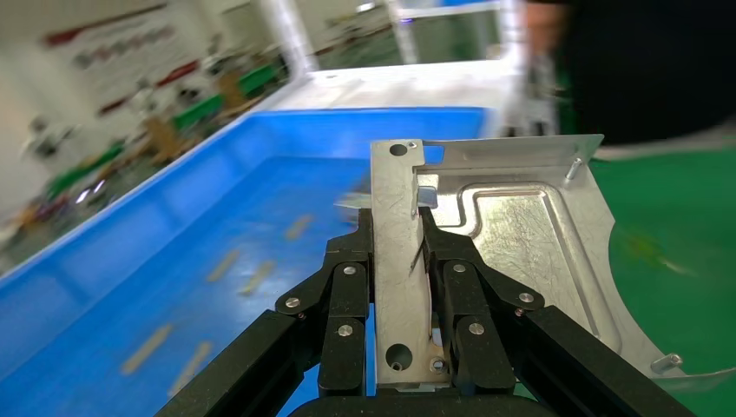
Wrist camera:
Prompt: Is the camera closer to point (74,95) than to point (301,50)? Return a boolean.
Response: false

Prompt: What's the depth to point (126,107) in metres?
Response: approximately 3.42 metres

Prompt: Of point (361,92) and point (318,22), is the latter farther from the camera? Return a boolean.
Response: true

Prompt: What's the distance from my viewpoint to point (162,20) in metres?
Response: approximately 3.60 metres

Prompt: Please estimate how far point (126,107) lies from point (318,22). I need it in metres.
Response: approximately 2.01 metres

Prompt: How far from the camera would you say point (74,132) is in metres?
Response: approximately 3.15 metres

